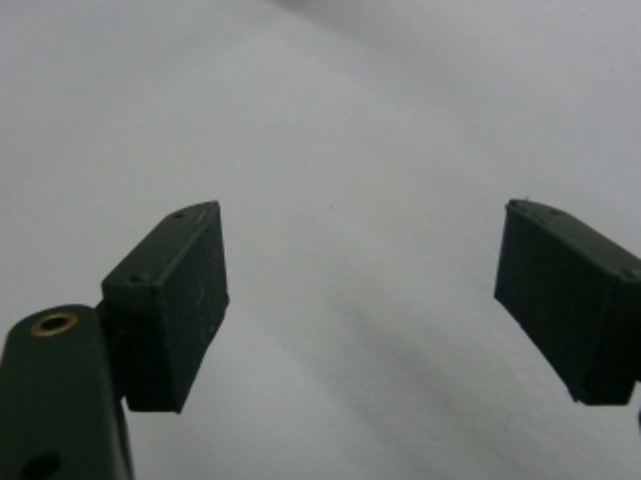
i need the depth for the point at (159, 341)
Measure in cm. The camera sees the point at (159, 341) at a depth of 7.3 cm.
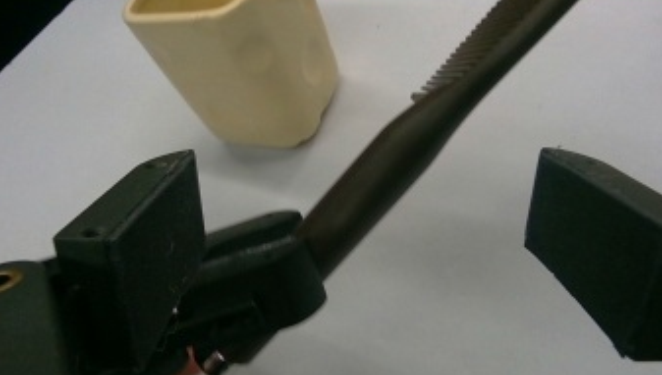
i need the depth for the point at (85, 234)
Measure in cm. The camera sees the point at (85, 234) at a depth of 6.8 cm.
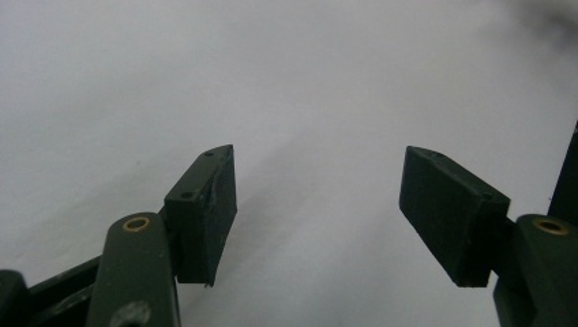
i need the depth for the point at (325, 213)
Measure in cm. The camera sees the point at (325, 213) at a depth of 14.9 cm.
